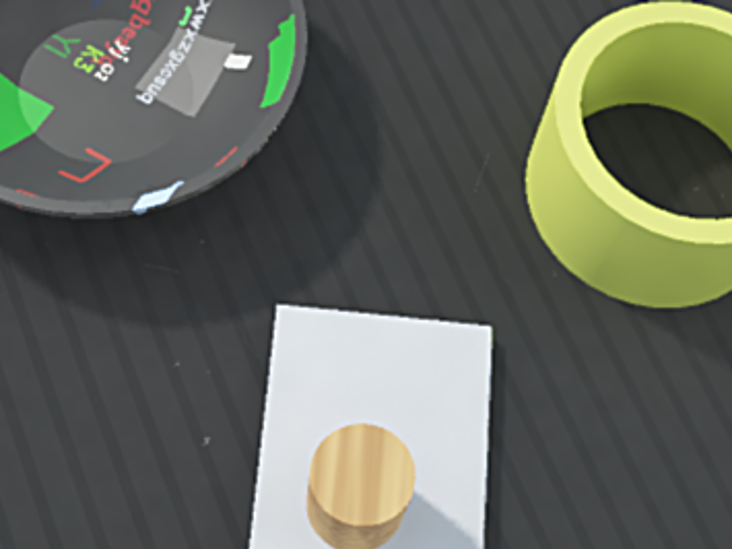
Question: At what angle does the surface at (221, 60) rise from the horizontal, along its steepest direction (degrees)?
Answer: ~34°.

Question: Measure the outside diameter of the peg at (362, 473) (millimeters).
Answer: ~30 mm.

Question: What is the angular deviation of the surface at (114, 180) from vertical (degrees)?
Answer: ~55°.

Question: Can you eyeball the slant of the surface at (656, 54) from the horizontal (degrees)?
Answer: ~90°.

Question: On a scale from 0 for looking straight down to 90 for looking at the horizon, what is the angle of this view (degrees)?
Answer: ~27°.

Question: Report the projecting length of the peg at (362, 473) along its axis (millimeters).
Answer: ~32 mm.

